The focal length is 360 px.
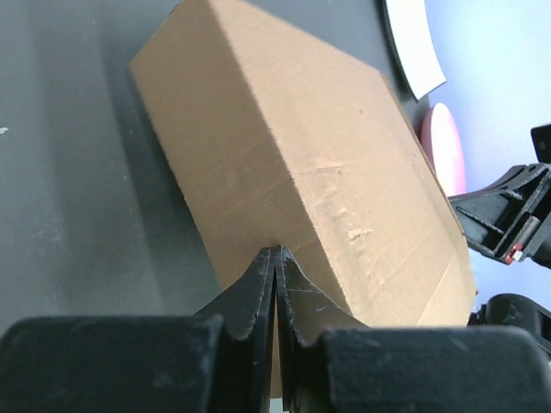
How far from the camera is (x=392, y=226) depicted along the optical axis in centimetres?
22.1

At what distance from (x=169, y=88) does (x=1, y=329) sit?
0.427 ft

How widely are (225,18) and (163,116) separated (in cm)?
5.4

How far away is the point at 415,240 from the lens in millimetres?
248

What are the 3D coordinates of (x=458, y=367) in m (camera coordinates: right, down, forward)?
(0.016, 0.014, 0.031)

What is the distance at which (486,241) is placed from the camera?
35.8cm

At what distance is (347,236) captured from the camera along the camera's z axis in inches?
6.60

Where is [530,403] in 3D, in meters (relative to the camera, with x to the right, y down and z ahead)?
(0.021, 0.016, 0.029)

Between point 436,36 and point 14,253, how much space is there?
2.586ft

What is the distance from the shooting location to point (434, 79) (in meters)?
0.68

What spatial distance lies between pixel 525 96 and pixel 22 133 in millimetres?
761

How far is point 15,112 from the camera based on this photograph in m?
0.17

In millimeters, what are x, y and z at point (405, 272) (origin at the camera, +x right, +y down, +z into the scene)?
(76, 38, 211)

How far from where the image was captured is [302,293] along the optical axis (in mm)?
95

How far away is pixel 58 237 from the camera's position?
174 millimetres

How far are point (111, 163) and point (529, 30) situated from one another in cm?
73.6

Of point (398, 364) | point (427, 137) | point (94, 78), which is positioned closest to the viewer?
point (398, 364)

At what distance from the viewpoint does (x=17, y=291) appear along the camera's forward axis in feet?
0.52

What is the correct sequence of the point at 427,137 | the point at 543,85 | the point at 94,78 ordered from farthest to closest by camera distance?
the point at 543,85, the point at 427,137, the point at 94,78

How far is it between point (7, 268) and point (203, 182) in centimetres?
9.4

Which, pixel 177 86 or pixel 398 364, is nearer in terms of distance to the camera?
pixel 398 364

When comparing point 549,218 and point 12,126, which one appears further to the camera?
point 549,218
